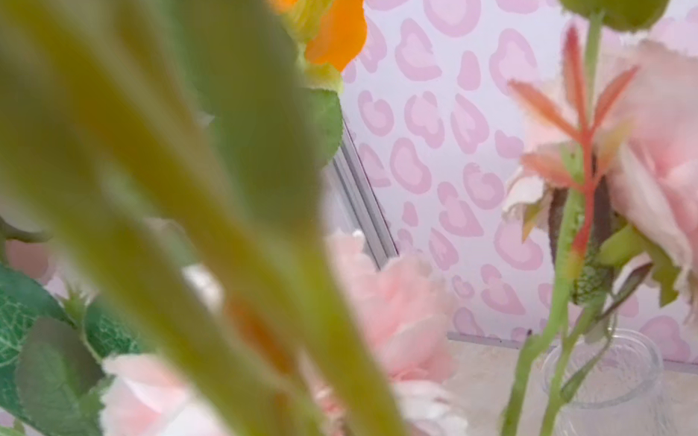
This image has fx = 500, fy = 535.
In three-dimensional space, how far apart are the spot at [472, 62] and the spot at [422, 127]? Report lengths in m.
It comes to 0.111 meters.

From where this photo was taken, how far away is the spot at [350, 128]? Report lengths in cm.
Maybe 74.6 centimeters.

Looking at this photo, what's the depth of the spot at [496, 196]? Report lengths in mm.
Depth: 601 millimeters.

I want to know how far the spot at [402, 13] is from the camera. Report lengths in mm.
601 millimeters from the camera.

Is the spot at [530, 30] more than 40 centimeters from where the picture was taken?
yes

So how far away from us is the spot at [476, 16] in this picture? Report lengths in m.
About 0.532 meters.

